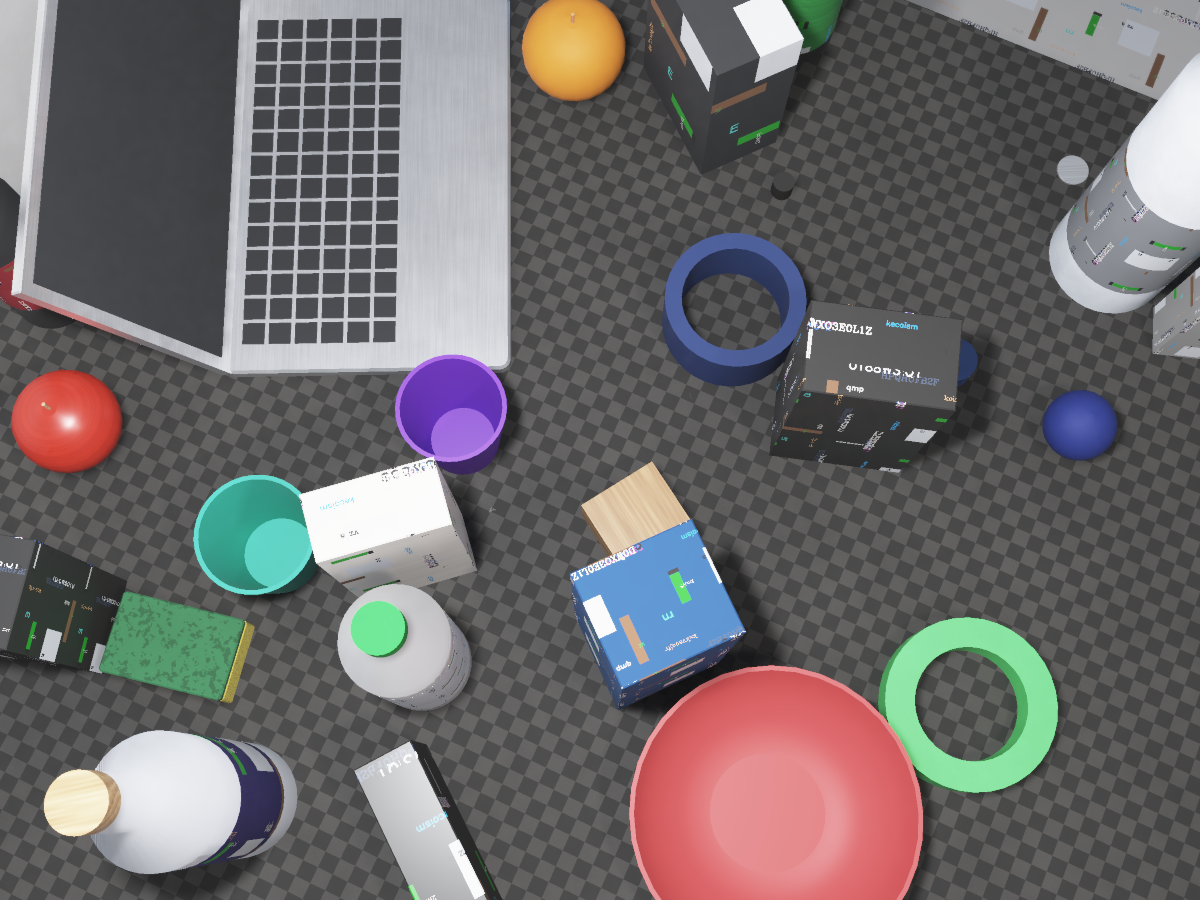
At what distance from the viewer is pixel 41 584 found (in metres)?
0.824

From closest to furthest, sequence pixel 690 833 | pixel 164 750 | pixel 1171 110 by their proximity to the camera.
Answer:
pixel 164 750 → pixel 1171 110 → pixel 690 833

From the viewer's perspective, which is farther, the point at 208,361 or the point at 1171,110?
the point at 208,361

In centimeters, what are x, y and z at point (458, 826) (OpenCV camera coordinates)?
(-9.0, 24.0, 87.4)

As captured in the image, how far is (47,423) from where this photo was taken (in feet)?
3.031

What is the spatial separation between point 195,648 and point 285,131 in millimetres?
393

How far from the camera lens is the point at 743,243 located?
0.974 metres

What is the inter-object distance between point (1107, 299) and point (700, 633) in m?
0.440

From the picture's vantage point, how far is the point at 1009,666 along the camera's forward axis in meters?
0.929

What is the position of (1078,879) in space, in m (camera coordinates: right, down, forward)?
(0.320, 0.287, 0.915)

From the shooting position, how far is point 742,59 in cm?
89.7

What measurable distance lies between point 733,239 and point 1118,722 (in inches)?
16.84

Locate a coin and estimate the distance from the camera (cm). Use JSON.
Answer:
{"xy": [1072, 170], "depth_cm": 103.8}

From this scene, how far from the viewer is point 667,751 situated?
90.8 centimetres

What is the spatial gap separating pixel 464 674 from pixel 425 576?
71mm

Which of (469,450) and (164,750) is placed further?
(469,450)

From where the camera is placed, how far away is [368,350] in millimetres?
993

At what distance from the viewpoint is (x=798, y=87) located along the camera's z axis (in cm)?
105.7
